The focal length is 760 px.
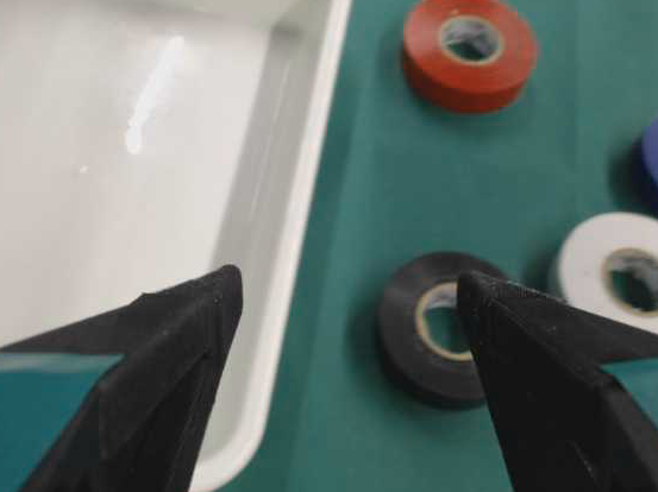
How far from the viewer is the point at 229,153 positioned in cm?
37.7

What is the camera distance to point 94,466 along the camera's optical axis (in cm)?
9.4

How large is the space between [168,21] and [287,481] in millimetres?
255

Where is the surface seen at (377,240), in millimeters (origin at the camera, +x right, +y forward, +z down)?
(23, 363, -3)

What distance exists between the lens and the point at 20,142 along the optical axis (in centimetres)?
36.6

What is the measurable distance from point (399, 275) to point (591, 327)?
22.0 centimetres

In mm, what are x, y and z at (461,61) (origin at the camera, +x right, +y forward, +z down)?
(70, 402, -98)

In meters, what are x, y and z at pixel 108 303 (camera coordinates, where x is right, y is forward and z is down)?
(-0.096, 0.330, 0.025)

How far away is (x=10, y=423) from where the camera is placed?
9.1cm

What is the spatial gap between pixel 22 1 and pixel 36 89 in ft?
0.206

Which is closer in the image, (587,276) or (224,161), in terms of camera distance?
(587,276)

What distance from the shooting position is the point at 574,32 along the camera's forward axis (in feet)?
1.471

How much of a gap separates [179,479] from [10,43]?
1.099 ft

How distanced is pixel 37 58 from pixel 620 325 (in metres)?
0.353

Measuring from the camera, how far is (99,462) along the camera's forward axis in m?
0.095

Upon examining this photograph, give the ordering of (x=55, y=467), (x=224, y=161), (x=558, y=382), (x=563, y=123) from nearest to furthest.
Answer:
(x=55, y=467)
(x=558, y=382)
(x=224, y=161)
(x=563, y=123)

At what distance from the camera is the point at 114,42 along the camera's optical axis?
0.404 meters

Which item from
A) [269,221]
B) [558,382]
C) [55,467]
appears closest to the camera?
[55,467]

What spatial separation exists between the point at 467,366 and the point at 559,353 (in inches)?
8.33

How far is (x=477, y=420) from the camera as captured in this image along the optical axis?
0.324 metres

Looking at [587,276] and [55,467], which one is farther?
[587,276]

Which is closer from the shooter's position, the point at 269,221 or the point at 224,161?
the point at 269,221

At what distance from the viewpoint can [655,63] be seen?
443 mm
